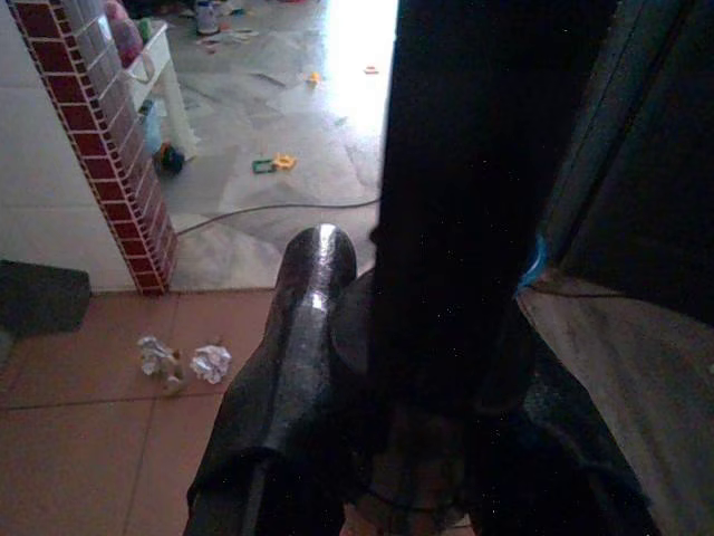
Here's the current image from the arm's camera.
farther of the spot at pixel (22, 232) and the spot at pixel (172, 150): the spot at pixel (172, 150)
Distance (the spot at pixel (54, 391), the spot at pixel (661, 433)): 46.4 inches
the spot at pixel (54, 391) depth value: 34.6 inches
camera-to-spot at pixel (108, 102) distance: 31.0 inches
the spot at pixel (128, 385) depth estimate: 35.1 inches
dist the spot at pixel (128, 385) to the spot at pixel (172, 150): 31.1 inches
